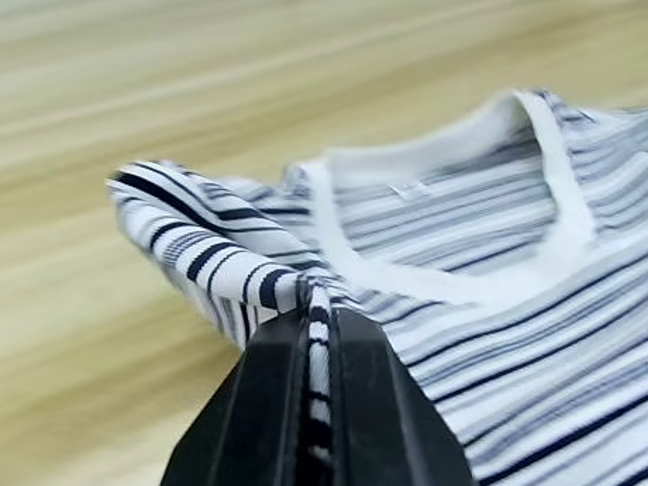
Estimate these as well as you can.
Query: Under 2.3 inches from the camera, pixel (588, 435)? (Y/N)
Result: N
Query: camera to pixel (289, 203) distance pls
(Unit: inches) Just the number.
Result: 7.7
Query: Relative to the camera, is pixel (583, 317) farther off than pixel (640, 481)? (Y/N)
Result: Y
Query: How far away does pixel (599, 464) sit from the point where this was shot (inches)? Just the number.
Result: 4.6
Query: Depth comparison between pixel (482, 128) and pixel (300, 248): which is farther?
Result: pixel (482, 128)
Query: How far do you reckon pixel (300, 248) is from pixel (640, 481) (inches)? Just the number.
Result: 4.8
